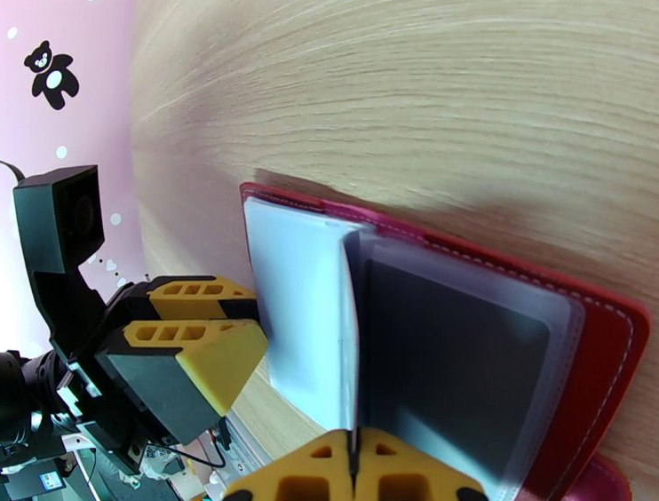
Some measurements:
Estimate how far from the lens the surface at (447,377) is. [meters]
Answer:
0.09m
In terms of distance from the camera, by what margin does the surface at (269,39) exceed the surface at (433,260) (meters)?
Answer:
0.05m
Farther one, the surface at (402,338) or the surface at (512,359)?
Answer:
The surface at (402,338)
From this vantage point, how far off is the surface at (268,345) (meters)?
Answer:
0.17m
Find the distance between the surface at (400,307) and the camera. [meters]
Answer:
0.10m
Compute the norm of the vector from the surface at (400,307) to the surface at (402,338). [meters]
Answer:
0.01m
